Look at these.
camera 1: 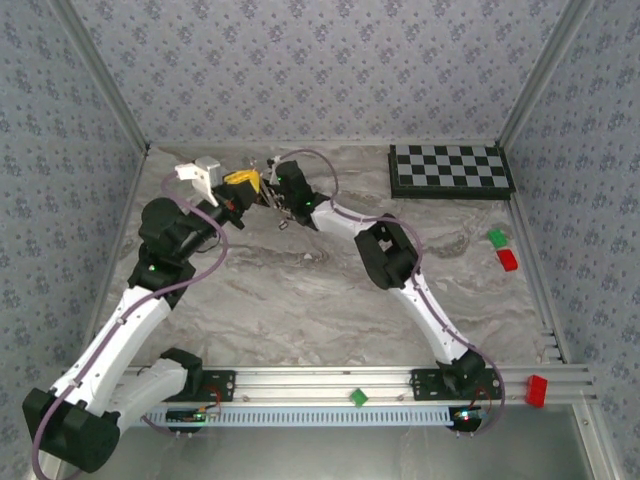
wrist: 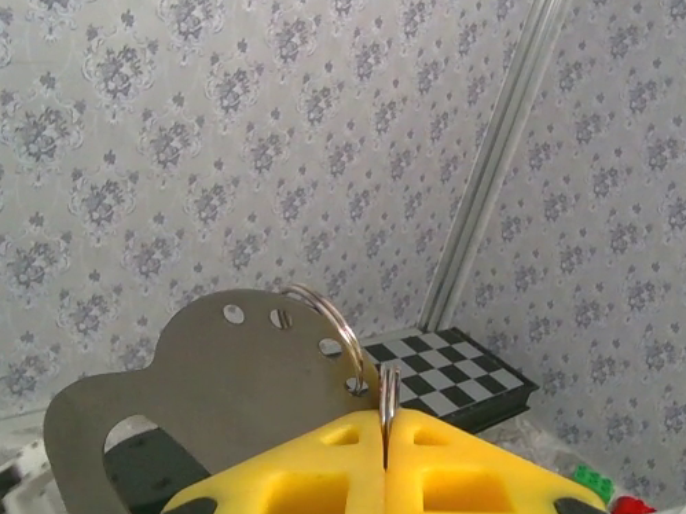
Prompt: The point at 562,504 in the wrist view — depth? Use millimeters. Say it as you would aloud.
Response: Sixty-one millimetres

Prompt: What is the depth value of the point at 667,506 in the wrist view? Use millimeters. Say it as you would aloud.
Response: Seven hundred forty-five millimetres

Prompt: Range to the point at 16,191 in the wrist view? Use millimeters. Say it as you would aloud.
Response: Four hundred ninety-six millimetres

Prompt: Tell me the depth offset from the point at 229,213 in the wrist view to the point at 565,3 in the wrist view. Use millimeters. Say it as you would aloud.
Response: One hundred fifty-four millimetres

